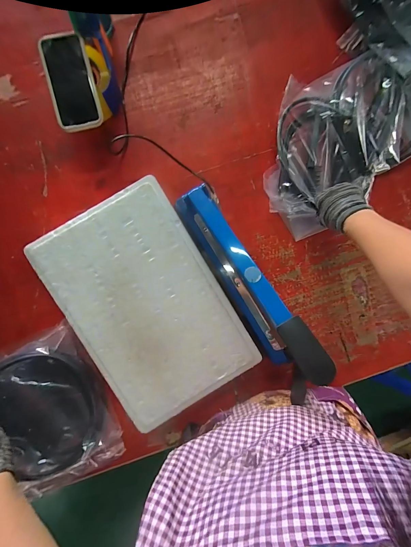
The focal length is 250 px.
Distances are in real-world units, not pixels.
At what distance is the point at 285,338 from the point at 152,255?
285mm

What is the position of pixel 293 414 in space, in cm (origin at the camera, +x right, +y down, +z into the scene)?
(12.5, 20.0, 35.9)

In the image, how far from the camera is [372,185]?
1.842 ft

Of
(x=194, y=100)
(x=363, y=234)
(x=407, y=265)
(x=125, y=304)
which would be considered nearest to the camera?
(x=407, y=265)

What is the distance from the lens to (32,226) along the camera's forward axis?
0.544m

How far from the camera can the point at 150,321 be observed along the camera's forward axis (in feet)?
1.607

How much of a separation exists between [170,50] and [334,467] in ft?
2.476

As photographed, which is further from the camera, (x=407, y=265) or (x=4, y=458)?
(x=4, y=458)

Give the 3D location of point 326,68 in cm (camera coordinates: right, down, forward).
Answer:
(27.0, -45.7, 56.5)

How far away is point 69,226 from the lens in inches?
19.02

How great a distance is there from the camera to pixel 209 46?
0.550m

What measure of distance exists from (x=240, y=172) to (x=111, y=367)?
1.582 ft

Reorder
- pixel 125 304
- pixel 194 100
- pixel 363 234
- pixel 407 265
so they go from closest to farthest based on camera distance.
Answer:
1. pixel 407 265
2. pixel 363 234
3. pixel 125 304
4. pixel 194 100

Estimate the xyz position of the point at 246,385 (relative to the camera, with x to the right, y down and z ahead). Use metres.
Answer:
(0.092, 0.251, 0.569)

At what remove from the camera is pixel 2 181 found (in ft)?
1.742

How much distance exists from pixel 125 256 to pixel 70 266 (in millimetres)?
105

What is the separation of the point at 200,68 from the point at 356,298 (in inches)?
24.27

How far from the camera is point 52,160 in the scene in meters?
0.544

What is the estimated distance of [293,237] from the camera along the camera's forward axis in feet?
1.860

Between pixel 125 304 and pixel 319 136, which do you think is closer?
pixel 125 304

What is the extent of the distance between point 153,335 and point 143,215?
232 mm

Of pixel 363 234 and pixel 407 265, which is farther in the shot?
pixel 363 234

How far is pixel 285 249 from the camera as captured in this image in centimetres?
57.0
